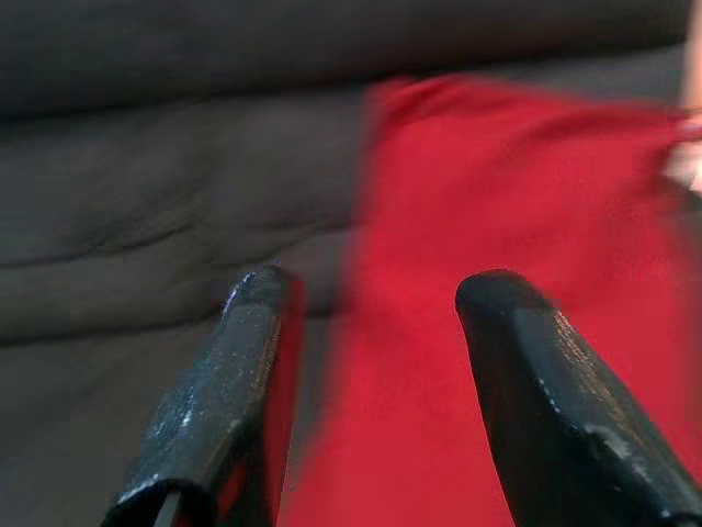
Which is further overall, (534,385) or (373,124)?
(373,124)

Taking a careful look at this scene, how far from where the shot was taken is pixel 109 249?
0.636 m

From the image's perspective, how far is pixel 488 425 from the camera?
0.278 ft

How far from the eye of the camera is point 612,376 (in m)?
0.061

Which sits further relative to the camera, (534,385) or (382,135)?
(382,135)

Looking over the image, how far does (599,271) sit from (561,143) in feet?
0.549

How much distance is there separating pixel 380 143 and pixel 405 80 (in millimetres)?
102

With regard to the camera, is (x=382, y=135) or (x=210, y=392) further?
(x=382, y=135)

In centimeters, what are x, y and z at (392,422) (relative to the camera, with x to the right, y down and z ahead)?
(2.7, 12.0, 34.0)

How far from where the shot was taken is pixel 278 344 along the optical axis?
0.067m

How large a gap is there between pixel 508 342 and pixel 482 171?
46.1 cm

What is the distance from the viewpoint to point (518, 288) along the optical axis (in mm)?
83

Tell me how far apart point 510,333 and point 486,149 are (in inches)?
18.98

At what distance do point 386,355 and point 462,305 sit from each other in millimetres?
302

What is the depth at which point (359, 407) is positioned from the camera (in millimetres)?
361

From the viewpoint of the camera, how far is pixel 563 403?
0.189ft

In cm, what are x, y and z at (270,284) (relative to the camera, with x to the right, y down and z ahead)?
(-1.6, 0.4, 8.1)

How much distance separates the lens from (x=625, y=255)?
1.439ft

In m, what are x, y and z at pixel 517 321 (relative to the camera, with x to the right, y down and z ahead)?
(0.026, 0.009, 0.072)

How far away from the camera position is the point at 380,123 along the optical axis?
1.862ft

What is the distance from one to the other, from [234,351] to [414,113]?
544 millimetres
